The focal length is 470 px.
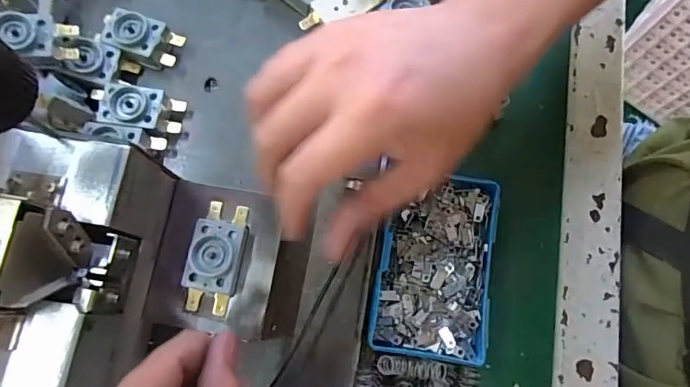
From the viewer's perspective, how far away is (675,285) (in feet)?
0.990

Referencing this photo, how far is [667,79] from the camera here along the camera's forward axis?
3.207ft

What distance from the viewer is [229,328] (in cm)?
25.0

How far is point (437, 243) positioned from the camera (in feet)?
1.005

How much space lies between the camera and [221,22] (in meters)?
0.324

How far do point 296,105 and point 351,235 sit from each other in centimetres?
6.2

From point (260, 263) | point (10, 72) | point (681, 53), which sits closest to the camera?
point (10, 72)

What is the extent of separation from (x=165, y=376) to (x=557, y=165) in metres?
0.280

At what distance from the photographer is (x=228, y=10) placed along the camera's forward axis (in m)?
0.327

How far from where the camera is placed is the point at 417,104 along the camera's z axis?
184 millimetres

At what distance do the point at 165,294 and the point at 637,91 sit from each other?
1135 mm

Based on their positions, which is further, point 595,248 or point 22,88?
point 595,248

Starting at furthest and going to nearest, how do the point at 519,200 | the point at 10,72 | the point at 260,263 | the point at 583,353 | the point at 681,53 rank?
1. the point at 681,53
2. the point at 519,200
3. the point at 583,353
4. the point at 260,263
5. the point at 10,72

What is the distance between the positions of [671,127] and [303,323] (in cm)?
38.4

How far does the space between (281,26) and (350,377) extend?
0.763 feet

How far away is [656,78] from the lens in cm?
99.3

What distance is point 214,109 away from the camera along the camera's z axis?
31.1cm

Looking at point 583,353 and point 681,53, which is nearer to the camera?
point 583,353

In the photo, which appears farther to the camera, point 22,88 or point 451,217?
point 451,217

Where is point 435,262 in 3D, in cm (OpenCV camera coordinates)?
(5.9, 4.5, 30.5)

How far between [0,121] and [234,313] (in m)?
0.139

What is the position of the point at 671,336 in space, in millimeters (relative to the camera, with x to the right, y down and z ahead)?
(206, 90, 294)

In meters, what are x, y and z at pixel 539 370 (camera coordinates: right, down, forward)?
(0.124, 0.114, 0.298)
